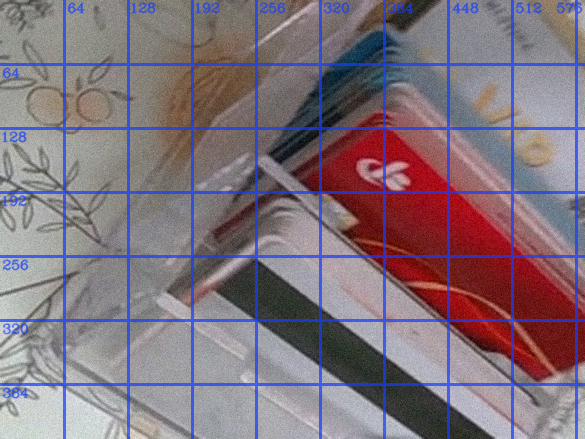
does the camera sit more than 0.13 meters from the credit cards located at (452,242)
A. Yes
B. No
A
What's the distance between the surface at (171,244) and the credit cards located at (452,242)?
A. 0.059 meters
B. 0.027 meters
A
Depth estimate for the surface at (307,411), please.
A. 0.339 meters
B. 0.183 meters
B
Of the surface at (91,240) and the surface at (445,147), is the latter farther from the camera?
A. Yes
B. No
B
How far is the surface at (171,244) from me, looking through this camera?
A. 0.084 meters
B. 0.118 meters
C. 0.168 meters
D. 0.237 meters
C
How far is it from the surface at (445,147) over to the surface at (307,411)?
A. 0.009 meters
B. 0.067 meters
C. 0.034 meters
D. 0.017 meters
B
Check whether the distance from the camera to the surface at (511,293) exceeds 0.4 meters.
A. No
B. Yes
A
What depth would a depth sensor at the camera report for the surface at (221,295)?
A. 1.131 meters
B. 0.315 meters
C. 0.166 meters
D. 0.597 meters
C
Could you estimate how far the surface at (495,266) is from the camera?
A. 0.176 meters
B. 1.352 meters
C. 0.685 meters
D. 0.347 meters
A
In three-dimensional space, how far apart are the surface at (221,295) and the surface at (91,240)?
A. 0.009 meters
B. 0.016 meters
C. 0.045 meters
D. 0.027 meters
C
